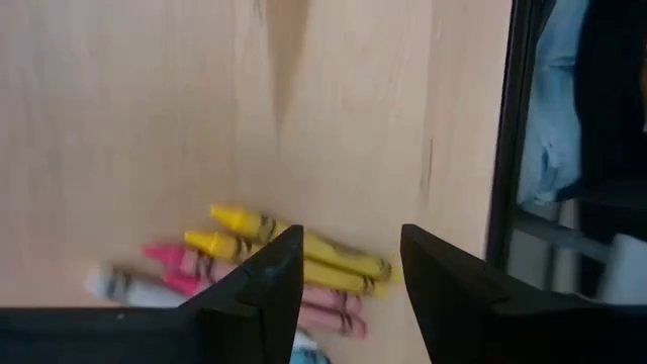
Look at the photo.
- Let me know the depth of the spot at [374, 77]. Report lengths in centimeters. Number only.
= 14.8
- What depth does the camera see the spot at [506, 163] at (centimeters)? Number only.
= 18.9
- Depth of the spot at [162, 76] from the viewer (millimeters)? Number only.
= 113
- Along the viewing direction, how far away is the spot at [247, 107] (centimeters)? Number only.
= 12.7
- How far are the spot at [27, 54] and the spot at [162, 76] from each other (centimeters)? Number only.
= 3.6
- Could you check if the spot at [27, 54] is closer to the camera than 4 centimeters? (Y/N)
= N
